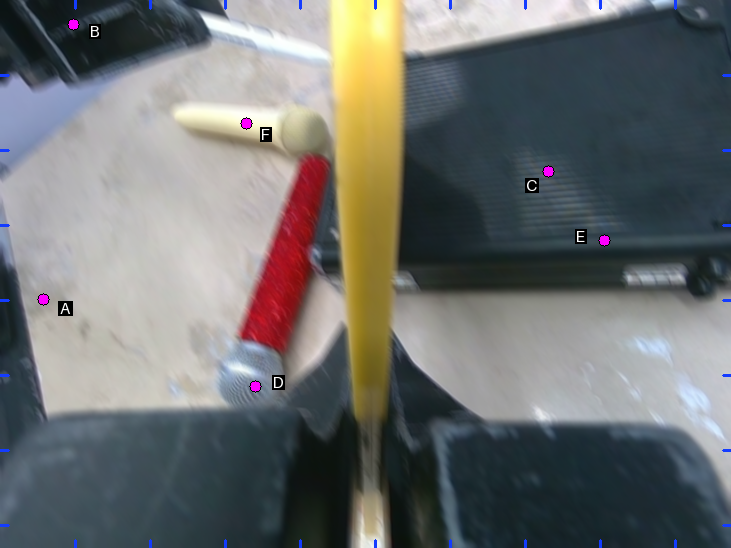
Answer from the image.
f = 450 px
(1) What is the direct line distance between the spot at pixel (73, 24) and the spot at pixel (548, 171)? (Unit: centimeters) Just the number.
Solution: 27.8
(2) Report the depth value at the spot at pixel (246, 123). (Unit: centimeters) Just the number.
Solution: 47.4
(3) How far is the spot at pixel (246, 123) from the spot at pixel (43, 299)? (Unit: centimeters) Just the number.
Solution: 32.8
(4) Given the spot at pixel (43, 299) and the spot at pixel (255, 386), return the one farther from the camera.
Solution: spot at pixel (43, 299)
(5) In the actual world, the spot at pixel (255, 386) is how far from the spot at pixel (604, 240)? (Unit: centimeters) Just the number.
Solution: 25.7
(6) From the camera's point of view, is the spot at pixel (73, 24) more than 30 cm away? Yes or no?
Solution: No.
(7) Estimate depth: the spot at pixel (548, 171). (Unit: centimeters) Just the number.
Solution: 29.5
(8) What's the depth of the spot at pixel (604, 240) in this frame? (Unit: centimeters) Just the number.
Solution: 26.4
